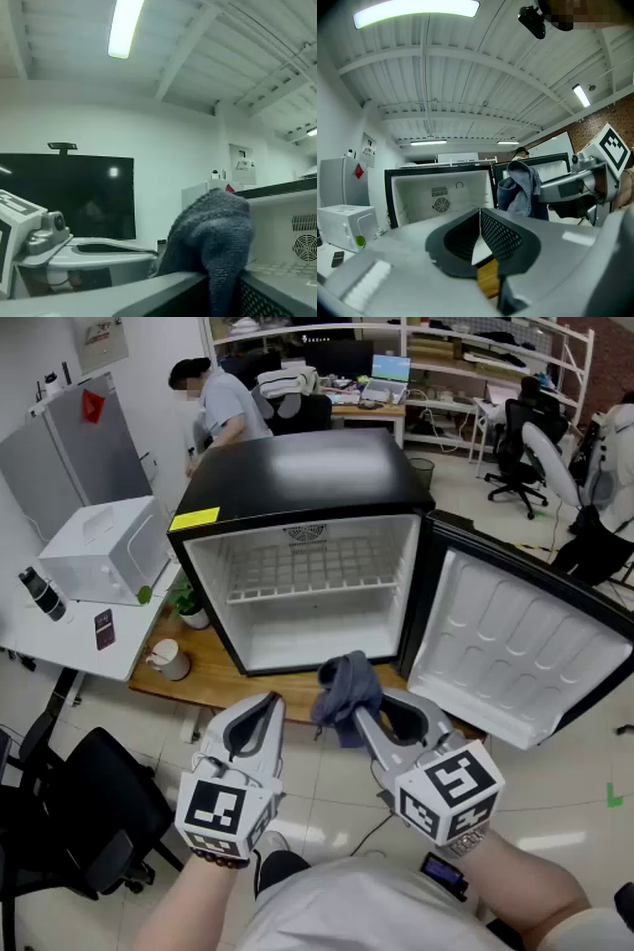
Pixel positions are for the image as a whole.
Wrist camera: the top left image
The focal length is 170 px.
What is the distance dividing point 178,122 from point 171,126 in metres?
0.13

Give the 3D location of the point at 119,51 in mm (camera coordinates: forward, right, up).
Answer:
(1533, -397, 938)

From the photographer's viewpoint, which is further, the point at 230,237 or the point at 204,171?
the point at 204,171

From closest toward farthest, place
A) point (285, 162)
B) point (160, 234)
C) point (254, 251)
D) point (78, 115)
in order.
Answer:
1. point (254, 251)
2. point (160, 234)
3. point (78, 115)
4. point (285, 162)

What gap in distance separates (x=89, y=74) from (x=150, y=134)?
1116 mm

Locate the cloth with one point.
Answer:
[212, 229]

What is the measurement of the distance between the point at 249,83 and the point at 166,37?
1.30 m

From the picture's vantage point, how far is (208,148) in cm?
242.1

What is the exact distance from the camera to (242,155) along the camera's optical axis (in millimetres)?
2379

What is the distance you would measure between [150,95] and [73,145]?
128.6cm

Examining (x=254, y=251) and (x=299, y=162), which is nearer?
(x=254, y=251)

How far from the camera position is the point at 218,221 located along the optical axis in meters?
0.09

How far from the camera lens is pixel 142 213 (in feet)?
6.21

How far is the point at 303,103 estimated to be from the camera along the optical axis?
224.1cm

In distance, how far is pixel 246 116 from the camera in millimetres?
2697

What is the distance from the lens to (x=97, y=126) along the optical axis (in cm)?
212.3

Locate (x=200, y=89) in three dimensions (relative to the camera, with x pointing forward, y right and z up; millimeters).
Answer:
(2484, 559, 1035)

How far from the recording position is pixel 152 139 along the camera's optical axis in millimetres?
2255
